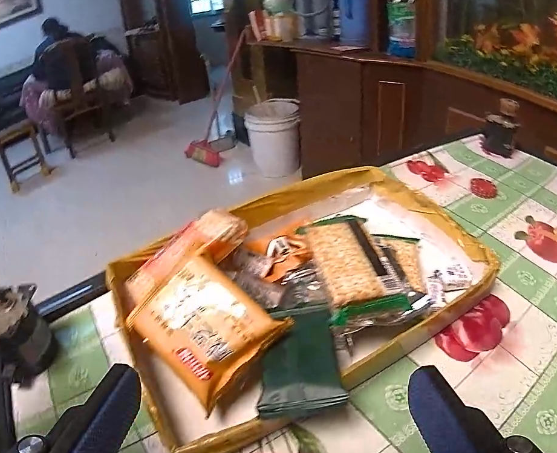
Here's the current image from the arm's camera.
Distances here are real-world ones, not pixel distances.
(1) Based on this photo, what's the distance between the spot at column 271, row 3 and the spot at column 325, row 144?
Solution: 0.84 metres.
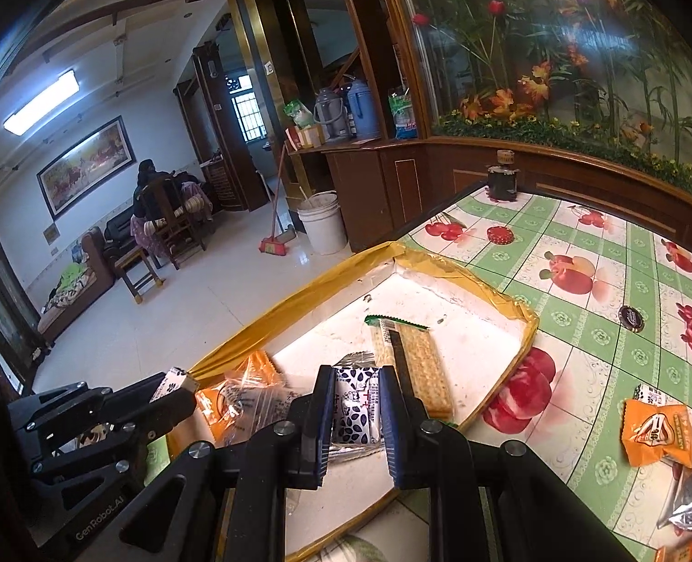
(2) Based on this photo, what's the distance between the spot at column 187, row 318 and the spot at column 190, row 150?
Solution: 3.56 metres.
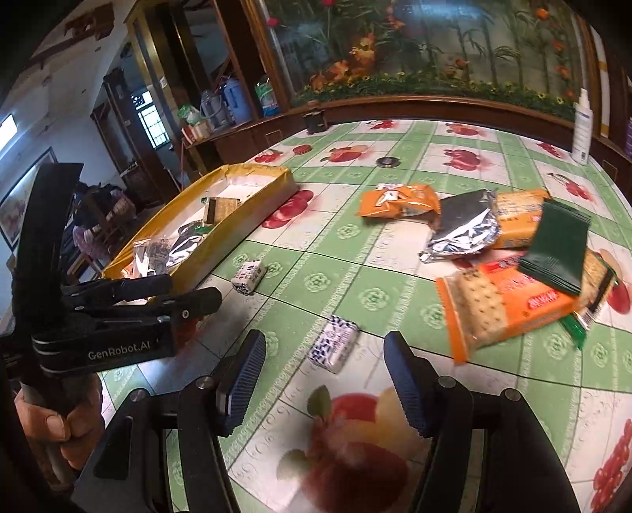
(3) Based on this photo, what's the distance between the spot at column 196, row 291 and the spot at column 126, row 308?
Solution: 0.05 metres.
